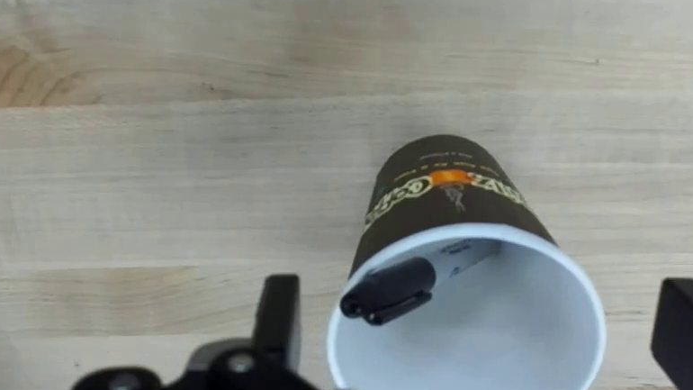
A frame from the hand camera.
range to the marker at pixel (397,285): 0.196 meters
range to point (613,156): 0.290 meters
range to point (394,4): 0.267 meters
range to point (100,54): 0.282 meters
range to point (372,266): 0.194 meters
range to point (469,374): 0.239 meters
